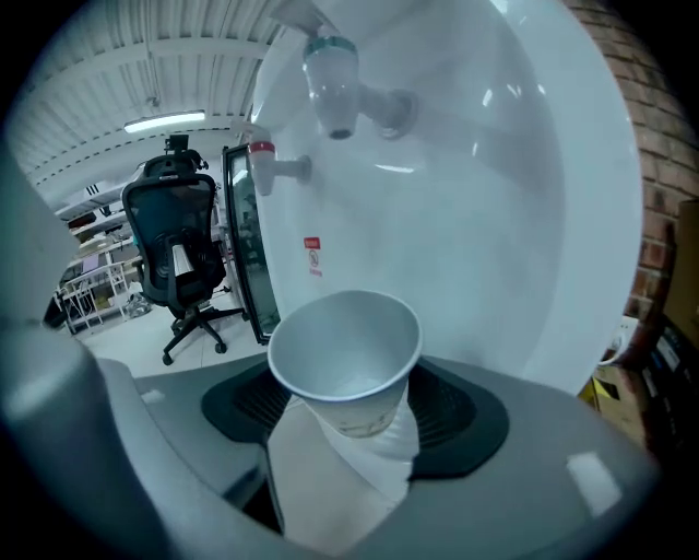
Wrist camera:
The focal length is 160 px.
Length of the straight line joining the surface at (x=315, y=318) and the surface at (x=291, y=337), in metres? 0.017
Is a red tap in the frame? Yep
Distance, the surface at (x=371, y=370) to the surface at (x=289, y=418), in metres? 0.611
